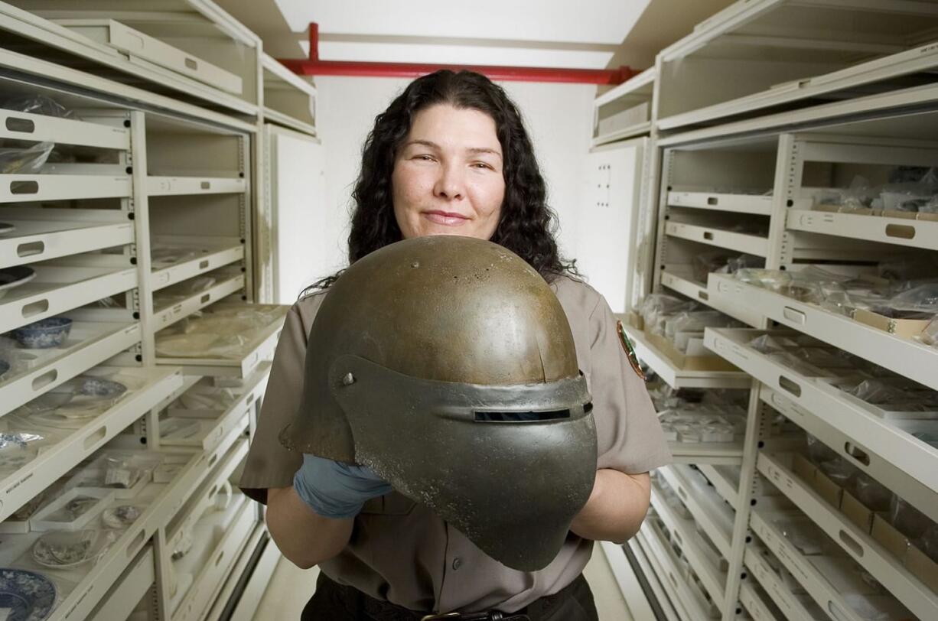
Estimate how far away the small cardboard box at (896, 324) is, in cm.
115.3
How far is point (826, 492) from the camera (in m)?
1.65
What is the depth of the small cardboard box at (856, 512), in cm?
148.4
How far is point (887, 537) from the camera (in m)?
1.36
